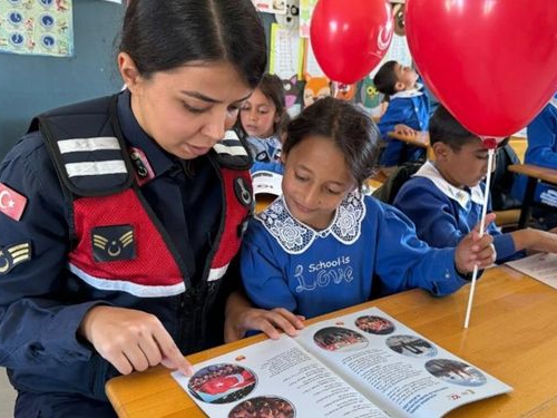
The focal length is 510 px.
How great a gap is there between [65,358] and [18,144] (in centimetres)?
35

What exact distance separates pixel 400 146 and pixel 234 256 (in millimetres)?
2496

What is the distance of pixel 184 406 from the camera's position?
0.67 m

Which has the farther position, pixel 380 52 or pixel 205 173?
pixel 380 52

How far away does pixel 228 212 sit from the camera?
974 mm

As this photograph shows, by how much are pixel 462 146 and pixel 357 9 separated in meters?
0.87

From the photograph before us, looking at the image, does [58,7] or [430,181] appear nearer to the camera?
[430,181]

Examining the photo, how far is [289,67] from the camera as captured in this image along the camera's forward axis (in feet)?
11.1

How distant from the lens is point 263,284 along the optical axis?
1.03 m

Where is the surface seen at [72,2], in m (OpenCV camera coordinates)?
(-1.01, -1.02, 2.57)

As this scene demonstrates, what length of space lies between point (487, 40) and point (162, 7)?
50 cm

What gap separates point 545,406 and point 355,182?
0.56 meters

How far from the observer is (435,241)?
1338mm

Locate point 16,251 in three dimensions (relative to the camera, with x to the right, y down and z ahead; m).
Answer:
(-0.38, 0.06, 0.76)

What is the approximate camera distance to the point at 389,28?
223 centimetres

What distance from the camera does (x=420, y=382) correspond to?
0.71 meters

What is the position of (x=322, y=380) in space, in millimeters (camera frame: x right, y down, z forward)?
(62, 241, 708)

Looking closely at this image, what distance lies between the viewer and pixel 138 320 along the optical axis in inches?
27.1

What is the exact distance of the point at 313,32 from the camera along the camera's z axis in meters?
2.25

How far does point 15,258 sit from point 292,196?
0.53 meters

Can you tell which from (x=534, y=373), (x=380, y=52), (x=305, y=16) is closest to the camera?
(x=534, y=373)

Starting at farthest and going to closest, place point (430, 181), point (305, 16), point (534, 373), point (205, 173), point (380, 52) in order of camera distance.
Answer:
1. point (305, 16)
2. point (380, 52)
3. point (430, 181)
4. point (205, 173)
5. point (534, 373)
